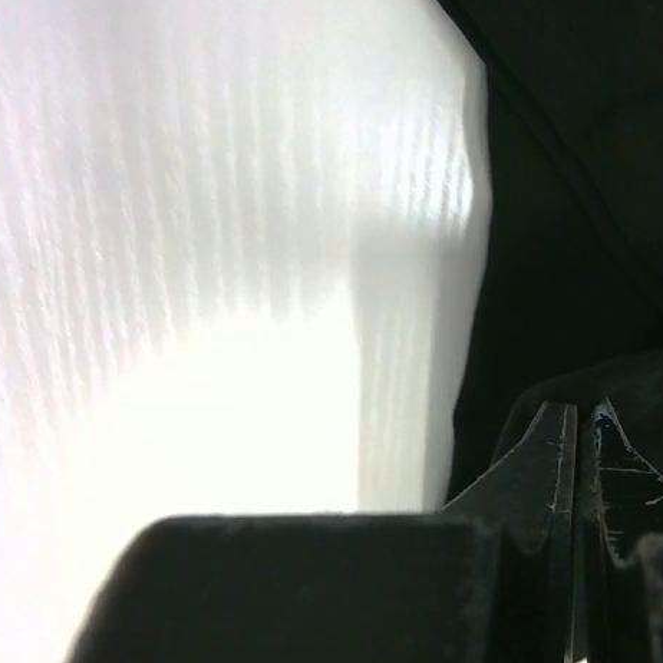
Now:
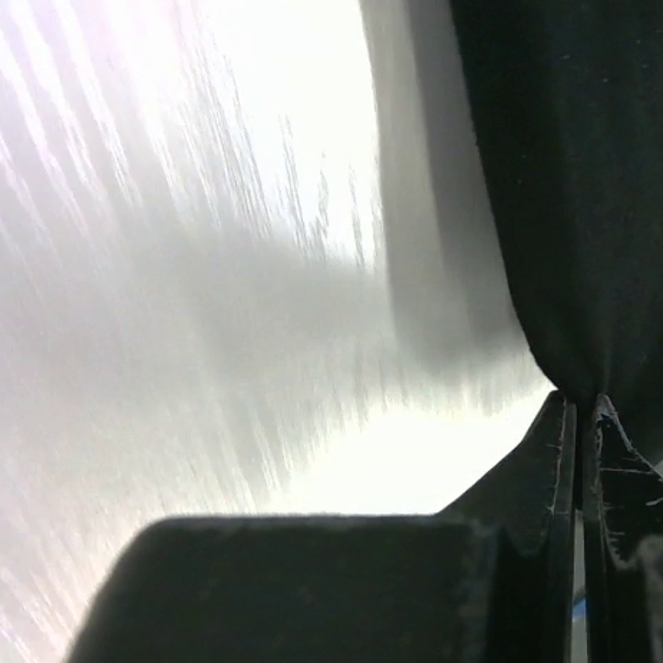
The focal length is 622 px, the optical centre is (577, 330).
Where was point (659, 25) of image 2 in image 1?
out of view
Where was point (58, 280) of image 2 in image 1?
out of view
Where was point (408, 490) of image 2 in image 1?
out of view
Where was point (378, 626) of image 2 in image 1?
on the gripper
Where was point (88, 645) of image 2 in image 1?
on the gripper
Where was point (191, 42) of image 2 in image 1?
out of view
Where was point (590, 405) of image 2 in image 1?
on the gripper
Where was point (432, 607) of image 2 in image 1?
on the gripper
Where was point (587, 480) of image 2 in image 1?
on the gripper
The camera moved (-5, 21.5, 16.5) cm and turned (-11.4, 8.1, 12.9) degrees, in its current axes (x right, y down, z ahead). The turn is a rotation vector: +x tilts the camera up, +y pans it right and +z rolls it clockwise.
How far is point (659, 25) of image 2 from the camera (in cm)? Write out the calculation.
Match in image 1: out of view, so can't triangulate
Depth ≈ 15.9 cm
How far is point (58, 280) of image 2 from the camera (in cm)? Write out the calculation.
Match in image 1: out of view, so can't triangulate
Depth ≈ 9.7 cm
